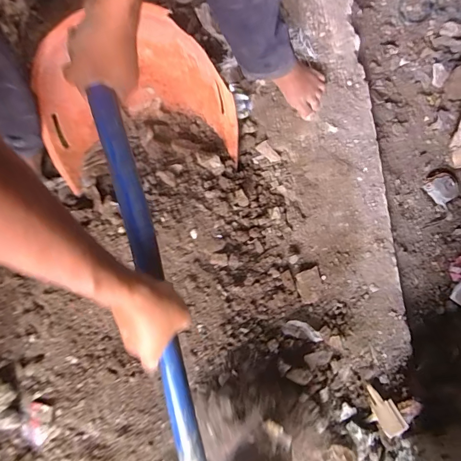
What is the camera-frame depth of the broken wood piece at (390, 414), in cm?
68.0
